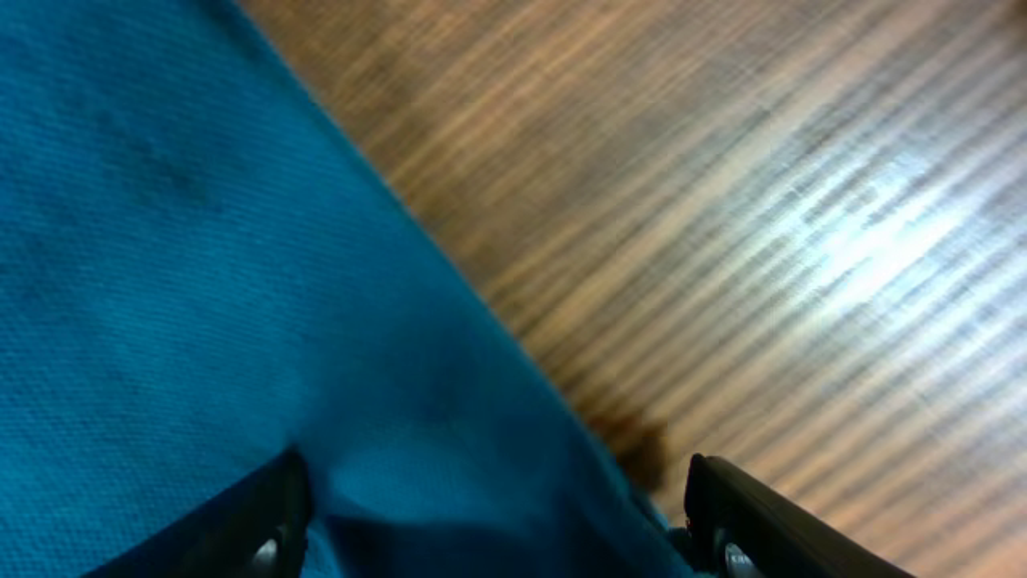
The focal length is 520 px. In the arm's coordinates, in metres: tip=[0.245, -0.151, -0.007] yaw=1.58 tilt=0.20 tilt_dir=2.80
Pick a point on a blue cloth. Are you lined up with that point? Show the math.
Blue cloth: pixel (244, 318)
Spot straight below the gripper: (506, 468)
Gap right in the picture ~ -0.045 m
Gap up in the picture ~ 0.029 m
Picture right, in the arm's axes = (cos(yaw), sin(yaw)) = (cos(1.58), sin(1.58)) = (-0.009, 1.000)
Picture up, in the arm's axes = (-sin(yaw), cos(yaw)) = (-1.000, -0.009)
Move = gap right * picture right + gap up * picture up = -0.045 * (-0.009, 1.000) + 0.029 * (-1.000, -0.009) = (-0.029, -0.045) m
New position = tip + move = (0.245, -0.151) + (-0.029, -0.045) = (0.216, -0.196) m
Length of the move = sqrt((-0.029)**2 + (-0.045)**2) = 0.054 m
Lined up (within 0.02 m)? 0.054 >= 0.02, so no
